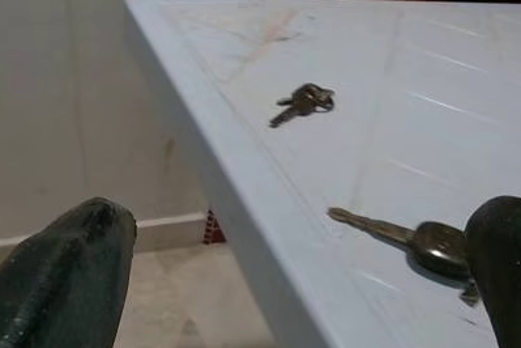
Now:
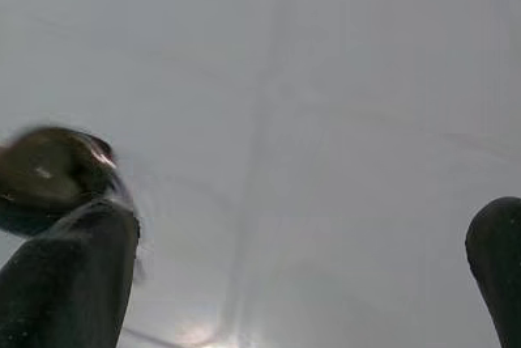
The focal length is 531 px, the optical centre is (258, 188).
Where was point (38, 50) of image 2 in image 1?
[390, 175]
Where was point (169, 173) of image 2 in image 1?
hidden
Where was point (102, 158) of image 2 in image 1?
hidden
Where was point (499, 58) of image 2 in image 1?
out of view
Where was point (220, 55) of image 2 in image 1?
[496, 193]
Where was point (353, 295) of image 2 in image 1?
out of view
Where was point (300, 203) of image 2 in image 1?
out of view
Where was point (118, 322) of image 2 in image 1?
on the gripper
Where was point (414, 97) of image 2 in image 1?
out of view
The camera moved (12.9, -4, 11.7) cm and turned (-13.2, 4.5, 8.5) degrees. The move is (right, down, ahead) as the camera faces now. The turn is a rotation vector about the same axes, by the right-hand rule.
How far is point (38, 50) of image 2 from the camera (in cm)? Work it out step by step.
In image 1: (390, 175)
Lens distortion: small
Without the rotation = (390, 175) rotated by (13.2, -4.5, -8.5) degrees = (338, 34)
Shift in x = 338 - 38 = 300 px
Pixels from centre = 338 - 258 = 80 px
Depth = (focal length × move right - pixels from centre × move ahead) / shift = (531 × 12.9 - 80 × 11.7) / 300 = (6849.9 - 936) / 300 = 5913.9 / 300 = 19.7 cm
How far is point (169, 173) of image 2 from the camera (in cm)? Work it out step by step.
In image 1: hidden, so can't triangulate
Estimated depth ≈ 16.5 cm
